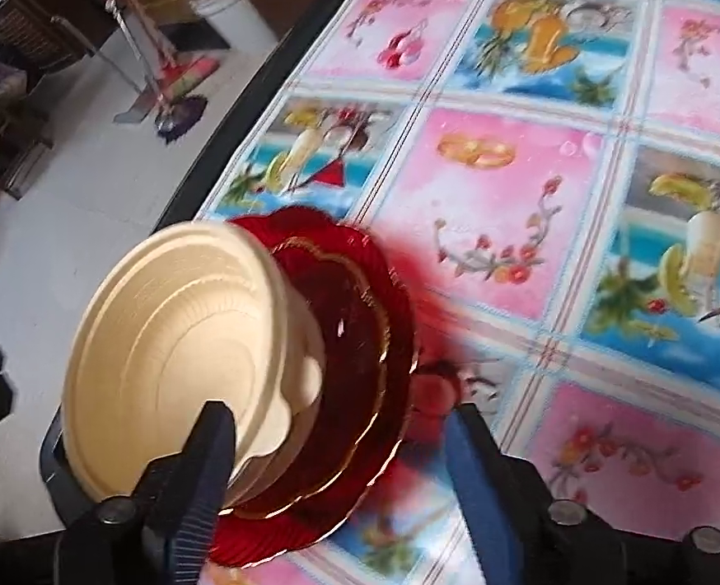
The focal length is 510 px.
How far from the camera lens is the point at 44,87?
340.8cm

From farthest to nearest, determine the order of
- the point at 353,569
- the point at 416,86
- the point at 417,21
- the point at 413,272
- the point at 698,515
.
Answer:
the point at 417,21, the point at 416,86, the point at 413,272, the point at 353,569, the point at 698,515

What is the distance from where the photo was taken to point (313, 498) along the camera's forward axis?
0.229 meters

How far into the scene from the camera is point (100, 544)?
0.066 metres

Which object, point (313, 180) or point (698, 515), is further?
point (313, 180)

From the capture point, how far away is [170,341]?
28.0 cm

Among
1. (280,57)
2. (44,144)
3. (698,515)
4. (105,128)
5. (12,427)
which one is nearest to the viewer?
(698,515)

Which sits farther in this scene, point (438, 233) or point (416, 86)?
point (416, 86)

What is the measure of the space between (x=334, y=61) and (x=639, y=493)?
0.405 metres

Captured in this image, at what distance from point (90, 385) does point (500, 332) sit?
22.7 cm

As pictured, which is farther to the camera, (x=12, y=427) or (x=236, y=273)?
(x=12, y=427)

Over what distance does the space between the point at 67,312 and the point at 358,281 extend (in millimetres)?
1944

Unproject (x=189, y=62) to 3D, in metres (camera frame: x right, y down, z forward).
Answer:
(-0.802, -1.090, 2.123)

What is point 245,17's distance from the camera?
1.736 m

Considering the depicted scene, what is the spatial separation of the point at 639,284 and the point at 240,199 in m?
0.296

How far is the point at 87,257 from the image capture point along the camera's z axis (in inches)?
74.51

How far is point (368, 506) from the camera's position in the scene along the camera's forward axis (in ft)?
0.815

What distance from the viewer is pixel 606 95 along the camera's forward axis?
287 mm

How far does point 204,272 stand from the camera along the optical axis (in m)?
0.264

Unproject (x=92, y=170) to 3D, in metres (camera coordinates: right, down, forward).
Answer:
(-1.319, -0.599, 2.205)

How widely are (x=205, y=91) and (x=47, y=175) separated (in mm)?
1304

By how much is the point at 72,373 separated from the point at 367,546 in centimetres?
18.6

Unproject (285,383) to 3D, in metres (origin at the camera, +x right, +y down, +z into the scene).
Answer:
(-0.028, 0.035, 0.190)
